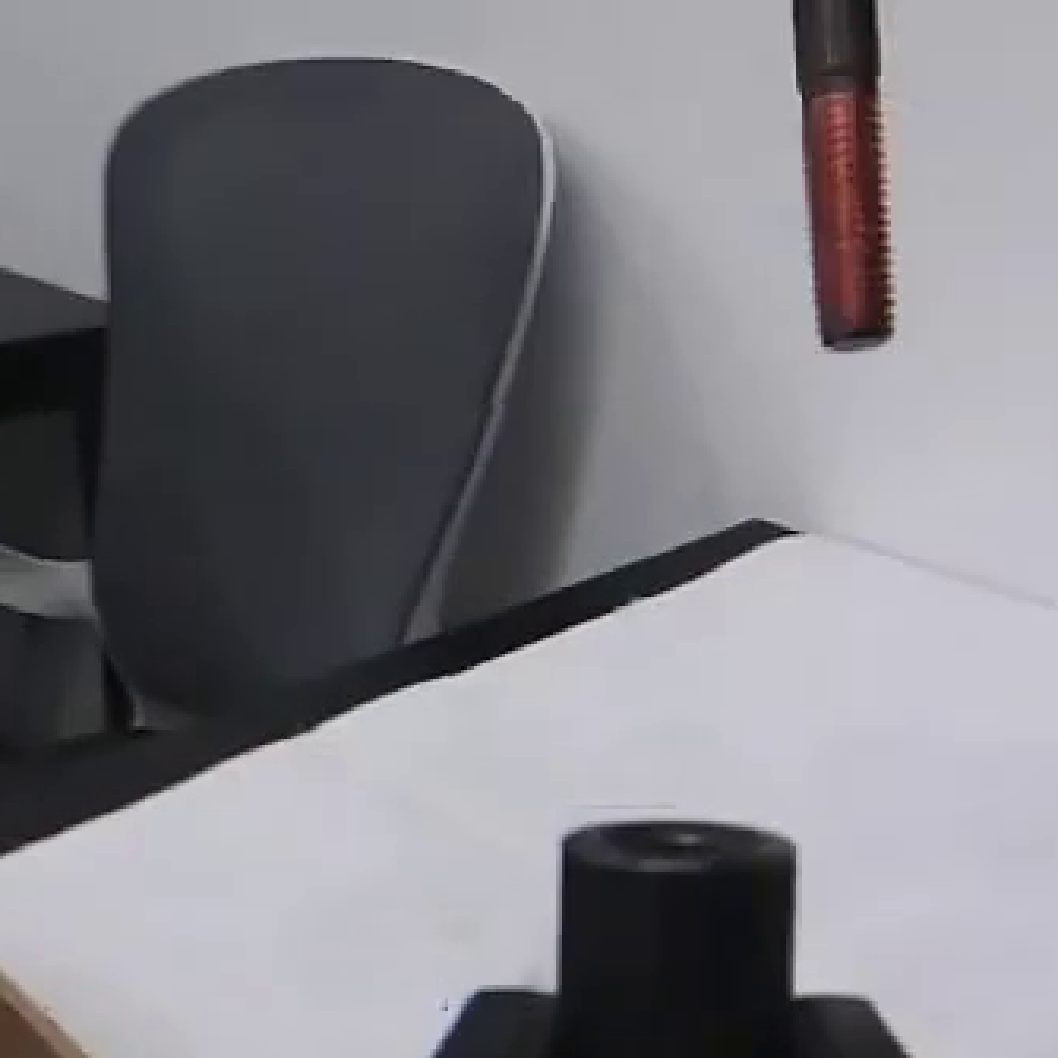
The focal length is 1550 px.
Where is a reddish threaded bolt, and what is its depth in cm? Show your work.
Pixel: (844, 200)
Endpoints: (843, 86), (854, 345)
Span in pixels = √((854 − 843)² + (345 − 86)²) = 259 px
Actual span ≈ 2.8 cm
Depth = focal length × actual span / span in pixels = 1550 × 2.8 / 259 = 16.8 cm
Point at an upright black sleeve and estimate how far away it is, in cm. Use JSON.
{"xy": [680, 914], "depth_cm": 10.6}
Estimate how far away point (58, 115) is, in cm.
142.0
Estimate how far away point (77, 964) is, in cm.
55.3
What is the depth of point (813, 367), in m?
0.938
